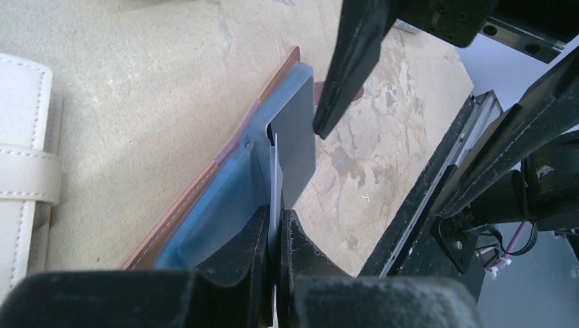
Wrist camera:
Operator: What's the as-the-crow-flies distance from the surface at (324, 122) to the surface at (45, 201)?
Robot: 12.8 centimeters
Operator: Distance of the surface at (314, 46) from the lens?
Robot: 29.4 centimeters
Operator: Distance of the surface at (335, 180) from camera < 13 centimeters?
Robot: no
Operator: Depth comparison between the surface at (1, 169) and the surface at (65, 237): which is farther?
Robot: the surface at (65, 237)
